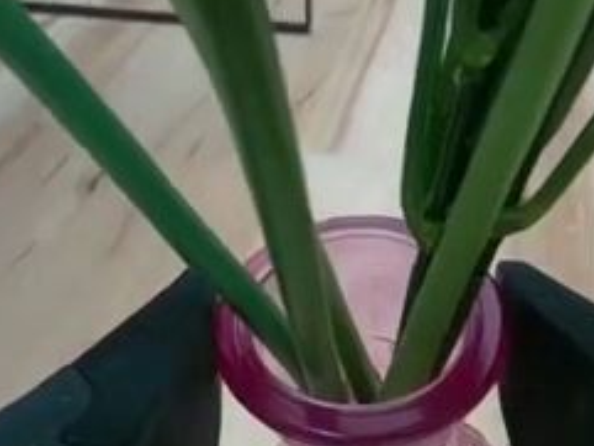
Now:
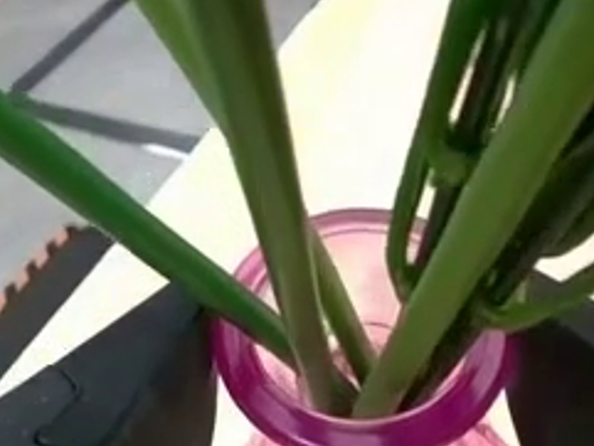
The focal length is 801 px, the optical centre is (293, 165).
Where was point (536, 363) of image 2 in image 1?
on the gripper
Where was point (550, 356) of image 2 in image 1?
on the gripper
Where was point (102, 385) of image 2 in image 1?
on the gripper
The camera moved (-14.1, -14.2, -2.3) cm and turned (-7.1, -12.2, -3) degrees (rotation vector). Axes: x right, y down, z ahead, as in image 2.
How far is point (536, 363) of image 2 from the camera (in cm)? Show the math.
In image 1: it moves with the camera, so can't triangulate
Depth ≈ 9.2 cm
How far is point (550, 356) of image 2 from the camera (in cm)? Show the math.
In image 1: it moves with the camera, so can't triangulate
Depth ≈ 8.8 cm
